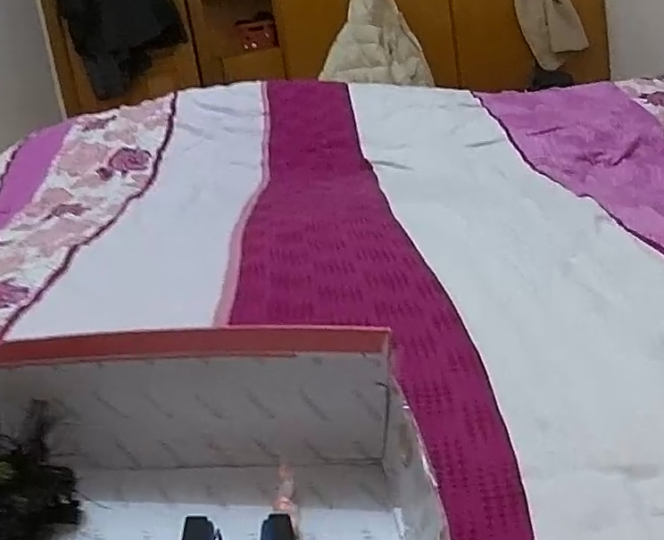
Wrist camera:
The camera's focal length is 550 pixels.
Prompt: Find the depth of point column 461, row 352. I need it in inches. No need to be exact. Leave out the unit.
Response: 14

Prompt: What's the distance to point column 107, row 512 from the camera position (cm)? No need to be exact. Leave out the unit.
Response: 24

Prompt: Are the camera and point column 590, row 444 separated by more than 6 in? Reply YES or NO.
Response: YES.

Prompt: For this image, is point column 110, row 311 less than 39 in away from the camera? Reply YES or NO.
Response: YES.

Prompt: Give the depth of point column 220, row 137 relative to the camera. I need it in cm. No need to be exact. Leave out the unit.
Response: 107

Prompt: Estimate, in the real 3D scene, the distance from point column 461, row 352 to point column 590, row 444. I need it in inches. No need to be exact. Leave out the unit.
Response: 4

